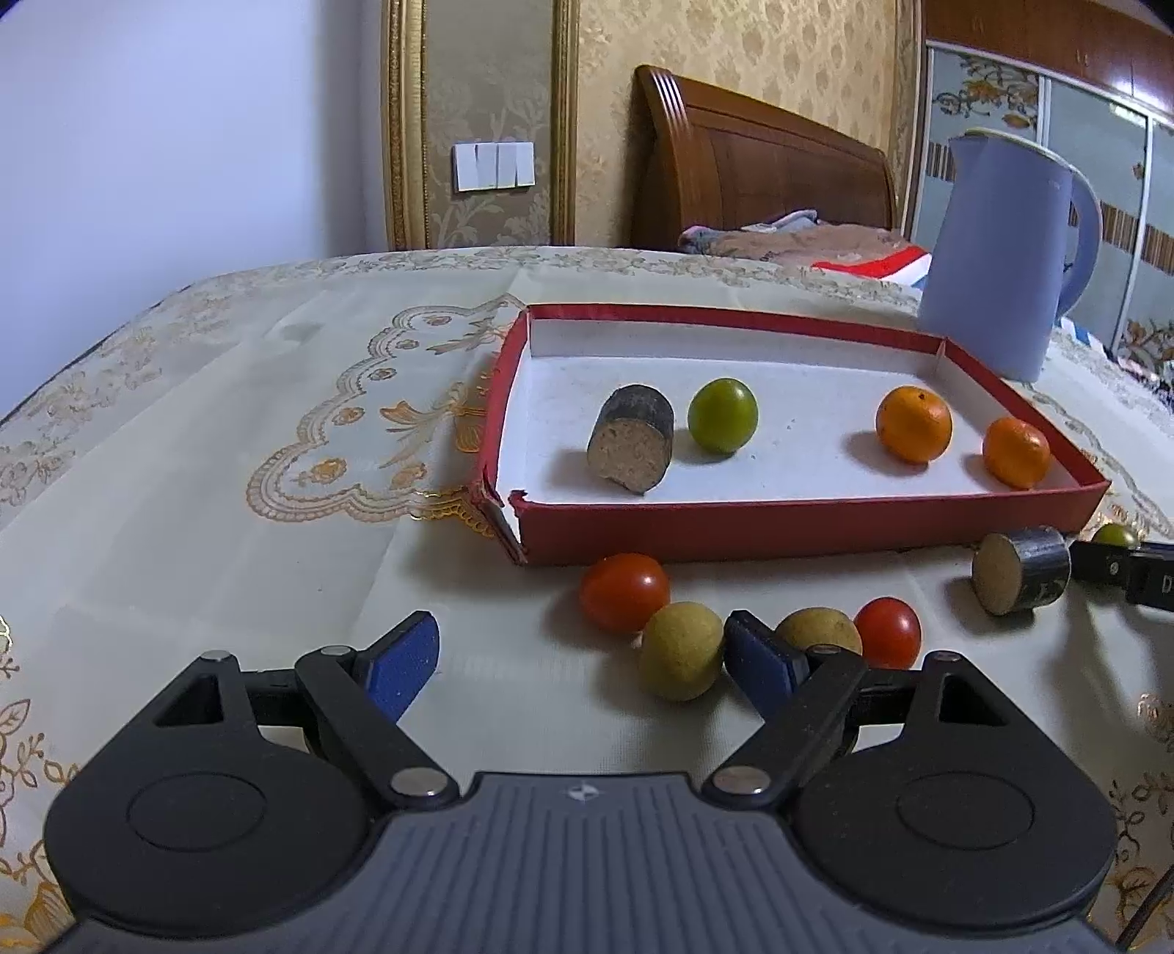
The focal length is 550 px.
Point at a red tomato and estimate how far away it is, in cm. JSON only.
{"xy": [625, 588], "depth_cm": 16.2}
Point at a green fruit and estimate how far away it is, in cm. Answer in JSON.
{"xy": [723, 412], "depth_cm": 24.0}
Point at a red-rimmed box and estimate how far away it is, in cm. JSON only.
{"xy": [808, 405], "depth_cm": 30.1}
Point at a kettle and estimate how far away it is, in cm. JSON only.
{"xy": [996, 293], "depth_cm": 37.0}
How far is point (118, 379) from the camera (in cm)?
33.0
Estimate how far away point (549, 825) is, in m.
0.053
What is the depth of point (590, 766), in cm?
13.2
